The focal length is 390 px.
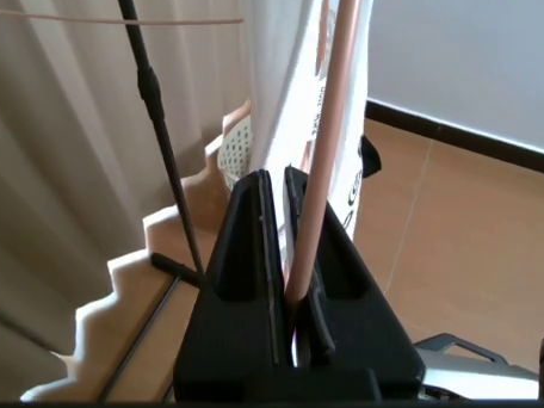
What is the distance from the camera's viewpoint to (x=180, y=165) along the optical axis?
140.6 cm

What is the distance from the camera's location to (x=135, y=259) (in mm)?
1323

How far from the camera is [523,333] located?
1.23 meters

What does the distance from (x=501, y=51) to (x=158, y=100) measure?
4.088ft

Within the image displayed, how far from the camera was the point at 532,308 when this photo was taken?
128.0 centimetres

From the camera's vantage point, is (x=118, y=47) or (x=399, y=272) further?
(x=399, y=272)

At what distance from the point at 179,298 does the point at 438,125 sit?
1237mm

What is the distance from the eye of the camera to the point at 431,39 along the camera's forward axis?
1.41 meters

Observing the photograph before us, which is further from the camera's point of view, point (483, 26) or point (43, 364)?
point (483, 26)

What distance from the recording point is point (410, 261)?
1.36 metres

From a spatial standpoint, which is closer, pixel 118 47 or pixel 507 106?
pixel 118 47

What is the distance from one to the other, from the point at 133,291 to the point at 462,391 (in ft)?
3.15

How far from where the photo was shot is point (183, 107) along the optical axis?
123.2 centimetres

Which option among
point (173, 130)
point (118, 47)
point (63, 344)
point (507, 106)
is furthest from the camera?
point (507, 106)

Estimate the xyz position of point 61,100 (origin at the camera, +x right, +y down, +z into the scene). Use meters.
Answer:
(-0.416, -0.204, 0.740)

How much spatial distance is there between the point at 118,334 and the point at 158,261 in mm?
258

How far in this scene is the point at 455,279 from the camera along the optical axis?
132.8 centimetres

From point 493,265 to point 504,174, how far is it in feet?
1.41

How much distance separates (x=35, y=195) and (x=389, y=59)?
132.4 centimetres

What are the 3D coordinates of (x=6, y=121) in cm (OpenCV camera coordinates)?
(-49.5, -15.5, 69.1)

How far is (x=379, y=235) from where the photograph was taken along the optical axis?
55.90 inches

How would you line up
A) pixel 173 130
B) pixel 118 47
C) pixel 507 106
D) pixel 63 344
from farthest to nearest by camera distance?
pixel 507 106, pixel 173 130, pixel 63 344, pixel 118 47

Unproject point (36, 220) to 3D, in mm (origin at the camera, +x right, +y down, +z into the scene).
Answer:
(-511, 35, 811)
